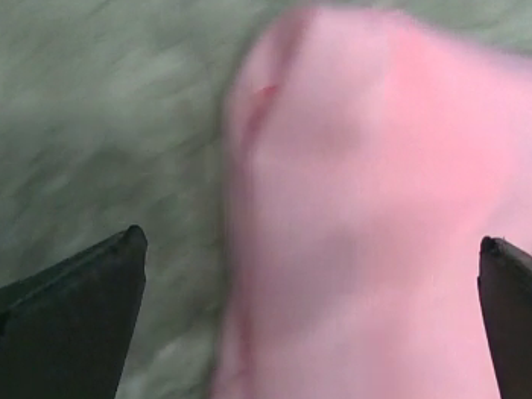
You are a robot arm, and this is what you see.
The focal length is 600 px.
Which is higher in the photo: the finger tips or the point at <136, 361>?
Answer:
the finger tips
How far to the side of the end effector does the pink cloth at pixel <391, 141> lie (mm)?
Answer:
26 millimeters to the right
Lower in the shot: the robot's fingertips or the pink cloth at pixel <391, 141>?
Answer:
the robot's fingertips
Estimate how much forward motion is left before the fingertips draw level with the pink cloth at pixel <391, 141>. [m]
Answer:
0.066 meters
